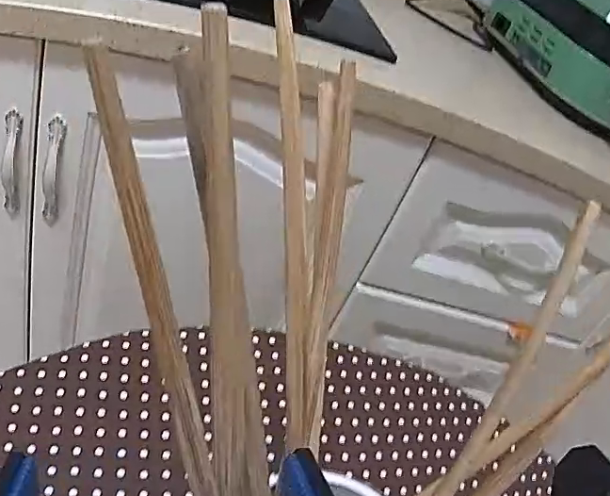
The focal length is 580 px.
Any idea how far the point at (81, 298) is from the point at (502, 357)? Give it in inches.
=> Estimated: 24.2 inches.
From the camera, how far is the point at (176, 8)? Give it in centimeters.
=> Its depth is about 53.6 centimeters.
